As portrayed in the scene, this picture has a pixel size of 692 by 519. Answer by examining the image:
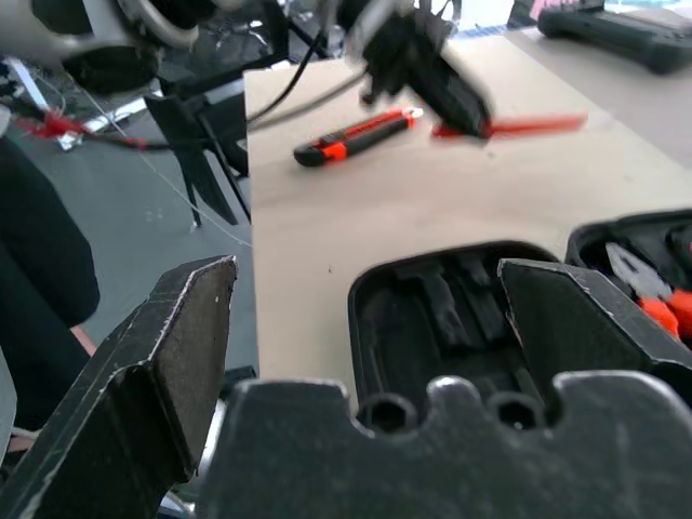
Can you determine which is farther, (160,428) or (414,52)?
(414,52)

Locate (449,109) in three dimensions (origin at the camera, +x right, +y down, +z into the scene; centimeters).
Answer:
(7.4, -10.1, 29.4)

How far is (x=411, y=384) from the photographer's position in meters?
0.24

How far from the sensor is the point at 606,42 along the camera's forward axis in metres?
0.55

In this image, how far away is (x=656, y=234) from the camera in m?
0.29

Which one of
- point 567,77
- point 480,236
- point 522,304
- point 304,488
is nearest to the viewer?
point 304,488

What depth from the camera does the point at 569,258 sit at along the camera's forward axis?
0.28 m

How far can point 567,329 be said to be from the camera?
0.07 meters

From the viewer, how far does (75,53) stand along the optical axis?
0.26 m

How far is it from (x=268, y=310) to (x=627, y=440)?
0.904 ft

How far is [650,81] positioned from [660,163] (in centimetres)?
18.8

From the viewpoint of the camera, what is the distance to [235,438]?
0.152 ft

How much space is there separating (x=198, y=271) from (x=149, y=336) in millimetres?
20

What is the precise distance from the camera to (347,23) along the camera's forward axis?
0.28 metres

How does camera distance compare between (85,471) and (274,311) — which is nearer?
(85,471)

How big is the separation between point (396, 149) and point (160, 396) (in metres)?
0.41

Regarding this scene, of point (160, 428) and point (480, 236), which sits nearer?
point (160, 428)

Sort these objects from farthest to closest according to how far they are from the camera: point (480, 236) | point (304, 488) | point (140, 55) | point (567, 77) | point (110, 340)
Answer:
point (567, 77) → point (480, 236) → point (140, 55) → point (110, 340) → point (304, 488)

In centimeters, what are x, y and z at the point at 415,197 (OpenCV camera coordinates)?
(6.5, -5.3, 38.0)

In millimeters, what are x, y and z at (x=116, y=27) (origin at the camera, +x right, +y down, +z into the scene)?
(-137, -140, 259)

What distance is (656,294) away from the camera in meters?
0.25

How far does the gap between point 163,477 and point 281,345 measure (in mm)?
220

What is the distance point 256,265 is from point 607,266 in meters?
0.25
